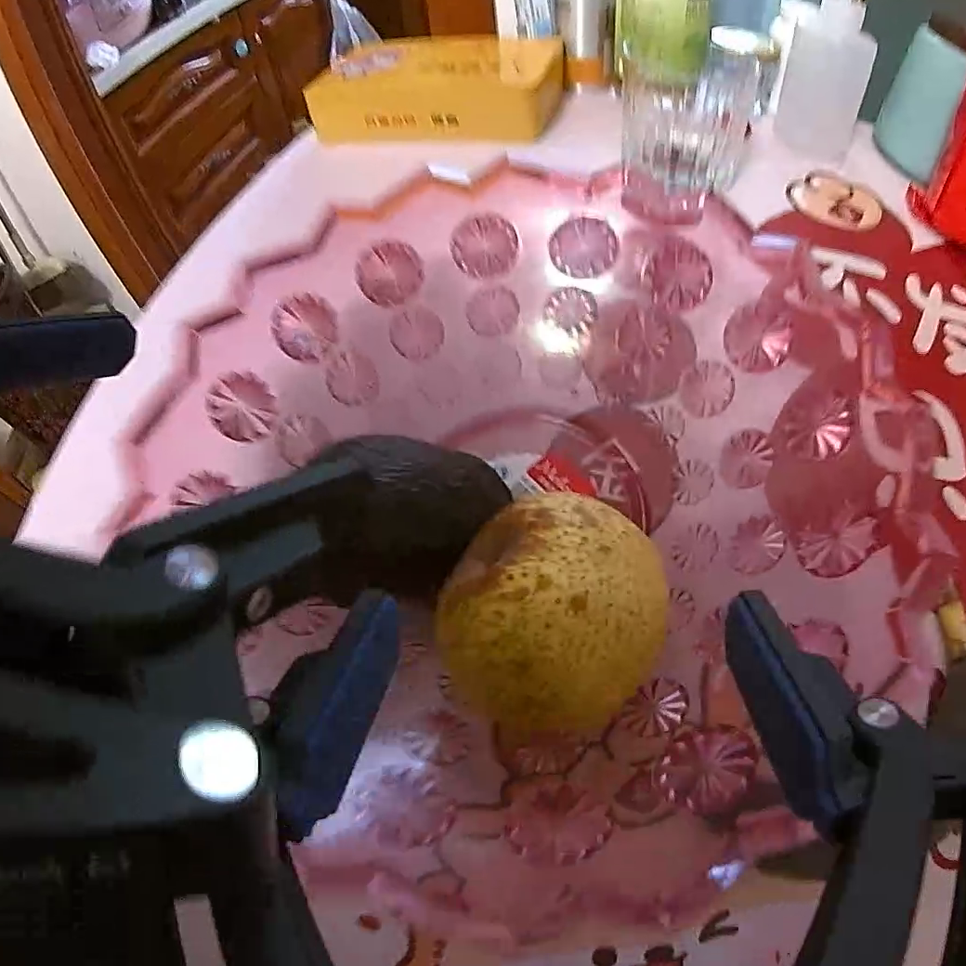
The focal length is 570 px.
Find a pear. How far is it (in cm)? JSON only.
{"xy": [554, 615], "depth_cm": 13.6}
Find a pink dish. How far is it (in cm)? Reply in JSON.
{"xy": [412, 293], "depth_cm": 23.5}
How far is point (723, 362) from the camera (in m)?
0.220
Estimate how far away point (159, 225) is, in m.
0.848
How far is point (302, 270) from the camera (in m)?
0.214
